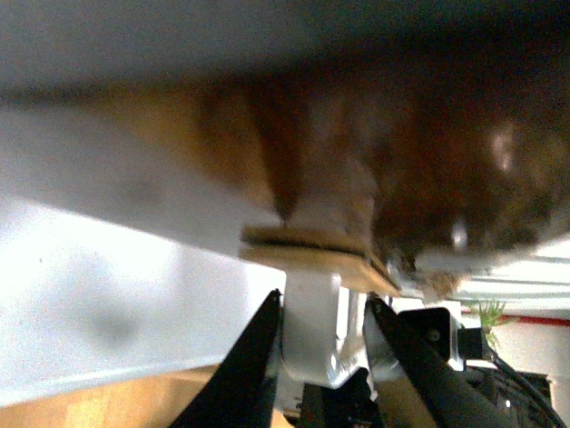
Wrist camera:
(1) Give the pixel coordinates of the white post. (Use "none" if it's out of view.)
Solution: (312, 323)
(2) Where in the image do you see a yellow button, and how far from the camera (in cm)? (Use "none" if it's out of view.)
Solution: none
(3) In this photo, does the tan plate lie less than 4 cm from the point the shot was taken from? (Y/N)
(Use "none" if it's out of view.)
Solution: N
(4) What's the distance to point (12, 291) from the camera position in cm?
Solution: 16.2 cm
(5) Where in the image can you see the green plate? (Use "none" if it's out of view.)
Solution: none
